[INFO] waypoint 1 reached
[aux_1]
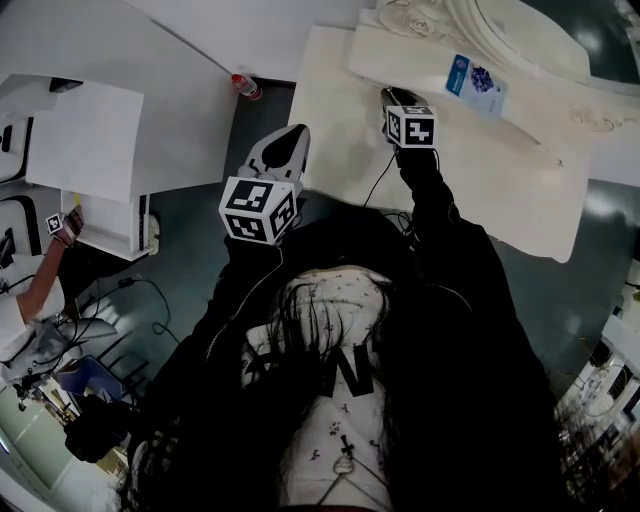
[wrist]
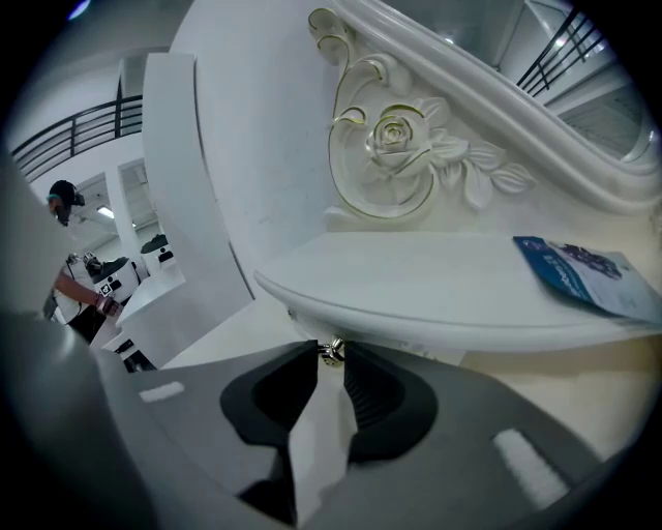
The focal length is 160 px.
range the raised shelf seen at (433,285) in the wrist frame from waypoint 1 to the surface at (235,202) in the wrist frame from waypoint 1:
587 mm.
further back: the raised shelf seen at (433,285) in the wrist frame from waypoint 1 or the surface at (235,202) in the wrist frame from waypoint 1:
The surface at (235,202) in the wrist frame from waypoint 1.
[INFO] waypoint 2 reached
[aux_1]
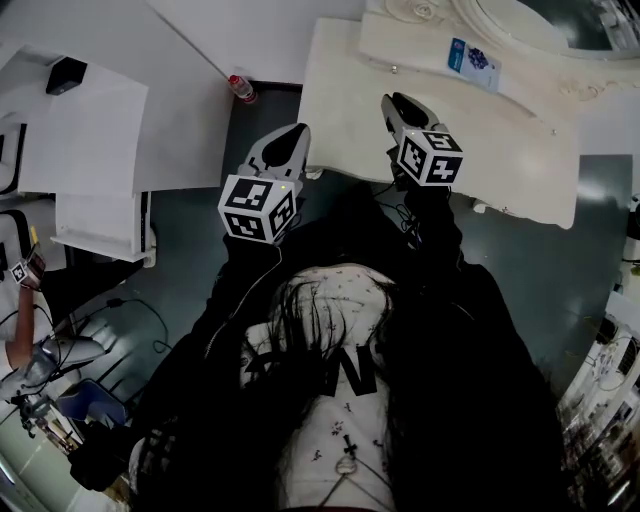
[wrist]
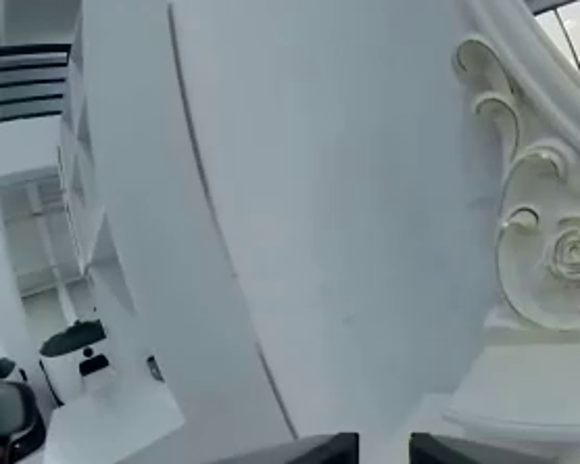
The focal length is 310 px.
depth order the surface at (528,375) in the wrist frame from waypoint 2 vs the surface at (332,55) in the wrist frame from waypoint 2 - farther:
The surface at (332,55) in the wrist frame from waypoint 2.
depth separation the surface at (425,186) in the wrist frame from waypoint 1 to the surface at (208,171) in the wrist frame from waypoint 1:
365 mm.
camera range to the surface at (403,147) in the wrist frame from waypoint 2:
392 mm.
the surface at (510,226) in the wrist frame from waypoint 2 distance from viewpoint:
255 mm.
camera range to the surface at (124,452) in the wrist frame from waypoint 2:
590 mm.
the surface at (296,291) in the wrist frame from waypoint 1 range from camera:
97 mm.
